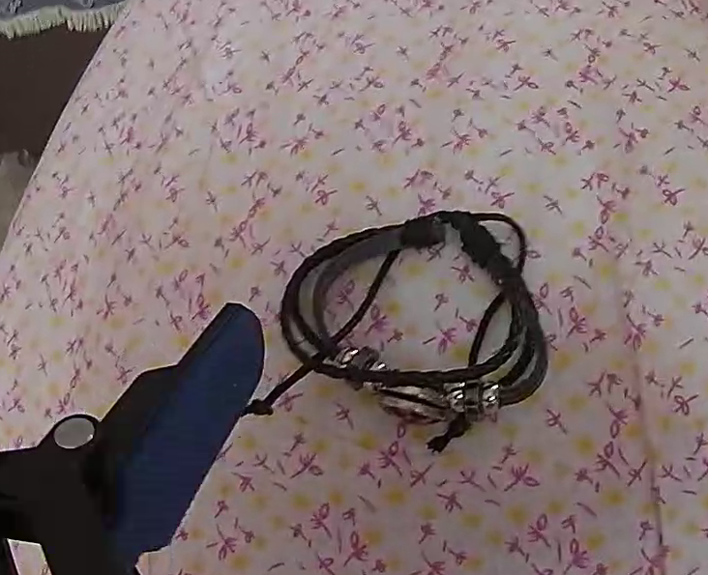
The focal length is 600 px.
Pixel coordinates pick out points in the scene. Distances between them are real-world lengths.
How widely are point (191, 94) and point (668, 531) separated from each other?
219 millimetres

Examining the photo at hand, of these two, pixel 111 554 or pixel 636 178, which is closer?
pixel 111 554

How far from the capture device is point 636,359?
0.151 m

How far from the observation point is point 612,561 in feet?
0.439

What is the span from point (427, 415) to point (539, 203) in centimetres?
7.5

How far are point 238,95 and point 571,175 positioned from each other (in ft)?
0.414

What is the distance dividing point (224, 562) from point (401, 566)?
4.9 centimetres

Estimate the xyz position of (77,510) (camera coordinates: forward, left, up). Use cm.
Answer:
(6.8, 3.7, -3.0)

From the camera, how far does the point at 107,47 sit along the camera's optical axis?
0.814 ft

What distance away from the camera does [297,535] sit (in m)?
0.155

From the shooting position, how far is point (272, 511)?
0.158 meters

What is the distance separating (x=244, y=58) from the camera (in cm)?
22.5

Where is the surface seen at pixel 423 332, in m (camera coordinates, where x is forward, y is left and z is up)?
(0.168, -0.019, -0.013)

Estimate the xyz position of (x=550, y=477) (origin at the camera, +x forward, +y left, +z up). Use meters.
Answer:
(0.146, -0.048, -0.052)

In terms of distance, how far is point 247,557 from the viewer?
155mm

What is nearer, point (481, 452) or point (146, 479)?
point (146, 479)

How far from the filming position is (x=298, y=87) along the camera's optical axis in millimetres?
213

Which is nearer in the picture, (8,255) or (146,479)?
(146,479)

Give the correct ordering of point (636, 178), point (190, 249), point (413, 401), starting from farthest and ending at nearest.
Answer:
point (190, 249), point (636, 178), point (413, 401)

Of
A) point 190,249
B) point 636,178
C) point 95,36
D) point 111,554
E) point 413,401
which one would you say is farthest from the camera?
point 95,36

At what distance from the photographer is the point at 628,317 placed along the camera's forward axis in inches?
6.15

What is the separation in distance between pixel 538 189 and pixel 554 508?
0.096 metres

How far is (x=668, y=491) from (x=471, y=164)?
0.116 meters
